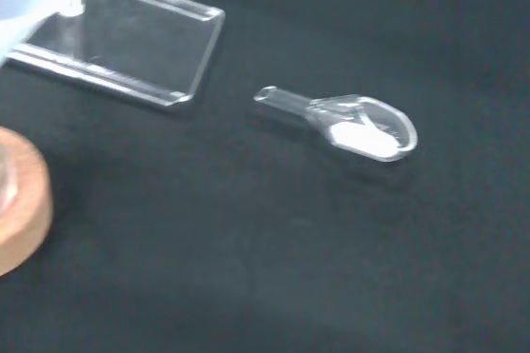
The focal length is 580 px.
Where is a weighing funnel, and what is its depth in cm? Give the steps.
Pixel: (349, 125)
Opposite edges: (259, 92), (417, 143)
Size in pixels = √((417 − 259)² + (143 − 92)²) = 166 px
Actual size ≈ 11.2 cm
Distance = focal length × actual size / size in pixels = 580 × 11.2 / 166 = 39.1 cm
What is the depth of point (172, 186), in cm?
34.2
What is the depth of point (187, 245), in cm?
32.2
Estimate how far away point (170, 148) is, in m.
0.36
